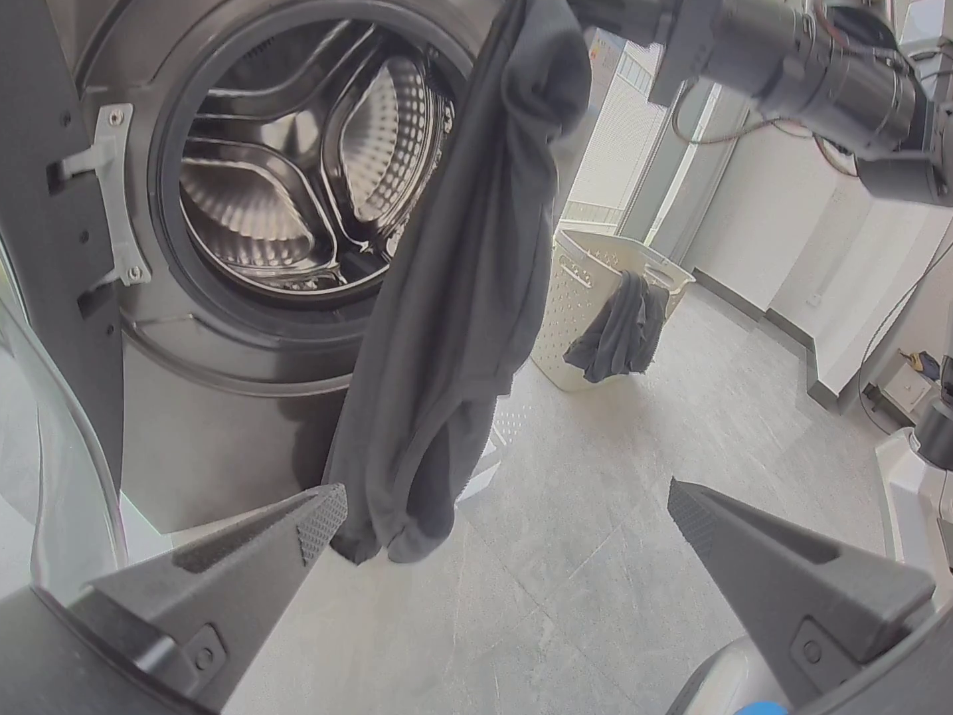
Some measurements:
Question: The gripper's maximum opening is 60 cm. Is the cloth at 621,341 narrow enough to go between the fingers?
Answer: yep

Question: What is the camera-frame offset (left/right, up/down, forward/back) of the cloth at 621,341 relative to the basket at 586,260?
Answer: right: 6 cm, down: 18 cm, back: 4 cm

